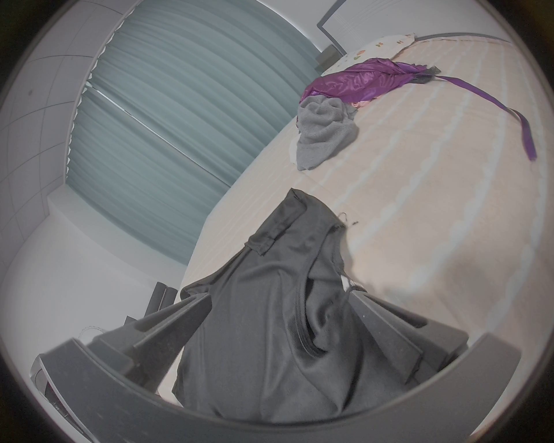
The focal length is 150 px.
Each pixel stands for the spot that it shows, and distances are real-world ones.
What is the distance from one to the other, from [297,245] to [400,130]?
0.877 ft

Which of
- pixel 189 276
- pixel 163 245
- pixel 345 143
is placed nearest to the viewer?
pixel 345 143

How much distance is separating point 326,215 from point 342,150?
173 millimetres

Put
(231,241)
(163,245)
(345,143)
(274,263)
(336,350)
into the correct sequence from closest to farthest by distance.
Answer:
1. (336,350)
2. (274,263)
3. (345,143)
4. (231,241)
5. (163,245)

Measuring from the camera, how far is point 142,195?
1469mm

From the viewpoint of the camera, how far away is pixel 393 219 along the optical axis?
142mm

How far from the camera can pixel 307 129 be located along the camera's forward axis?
0.999 ft

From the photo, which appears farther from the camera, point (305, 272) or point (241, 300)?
point (241, 300)

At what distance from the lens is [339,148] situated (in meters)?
0.29

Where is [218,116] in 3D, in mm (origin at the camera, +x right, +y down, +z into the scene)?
(-550, -1001, 1178)

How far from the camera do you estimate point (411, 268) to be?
0.10m

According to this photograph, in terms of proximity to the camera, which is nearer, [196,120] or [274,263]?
[274,263]

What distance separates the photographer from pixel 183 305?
0.07 meters

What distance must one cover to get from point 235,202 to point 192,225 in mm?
1406

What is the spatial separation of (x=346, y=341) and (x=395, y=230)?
12.0cm

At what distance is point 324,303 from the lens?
147 mm

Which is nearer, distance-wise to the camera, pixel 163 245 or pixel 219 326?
pixel 219 326

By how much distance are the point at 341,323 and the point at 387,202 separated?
14.6cm

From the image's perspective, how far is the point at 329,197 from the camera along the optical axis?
24.2 centimetres

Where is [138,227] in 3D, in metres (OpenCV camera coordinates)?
(-2.039, 0.090, 1.711)

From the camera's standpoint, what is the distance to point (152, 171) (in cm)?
134.3

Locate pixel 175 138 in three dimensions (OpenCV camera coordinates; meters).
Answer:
(-1.023, -0.843, 1.212)

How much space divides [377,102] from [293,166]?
301 mm
